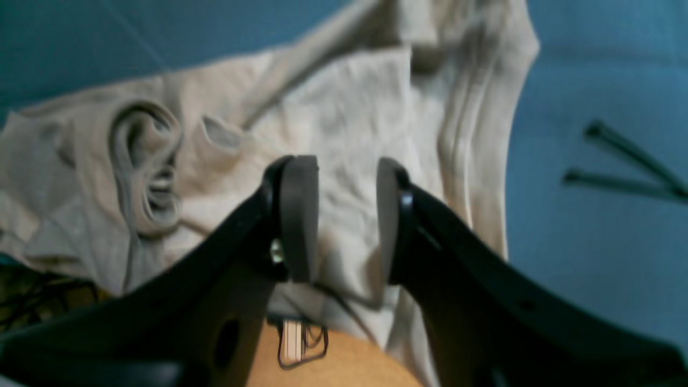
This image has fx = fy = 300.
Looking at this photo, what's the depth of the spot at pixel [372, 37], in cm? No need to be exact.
About 17 cm

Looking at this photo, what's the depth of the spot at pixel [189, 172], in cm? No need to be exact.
About 19 cm

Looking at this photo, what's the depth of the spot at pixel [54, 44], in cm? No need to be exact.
About 27 cm

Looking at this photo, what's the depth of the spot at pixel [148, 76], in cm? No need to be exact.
About 25 cm

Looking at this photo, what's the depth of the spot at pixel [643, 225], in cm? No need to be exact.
About 16 cm

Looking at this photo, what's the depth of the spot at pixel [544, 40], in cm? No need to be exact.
About 16 cm

